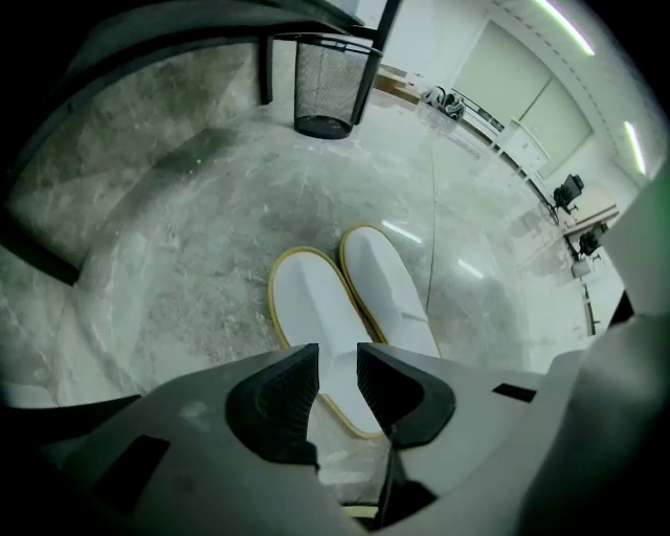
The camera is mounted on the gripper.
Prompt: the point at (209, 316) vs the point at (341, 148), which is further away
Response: The point at (341, 148).

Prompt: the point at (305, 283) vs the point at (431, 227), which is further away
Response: The point at (431, 227).

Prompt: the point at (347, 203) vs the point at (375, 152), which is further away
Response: The point at (375, 152).

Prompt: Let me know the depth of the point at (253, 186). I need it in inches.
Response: 10.5 inches.

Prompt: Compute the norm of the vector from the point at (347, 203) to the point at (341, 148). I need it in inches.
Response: 8.9 inches.

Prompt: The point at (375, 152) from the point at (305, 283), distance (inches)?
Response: 17.7 inches.

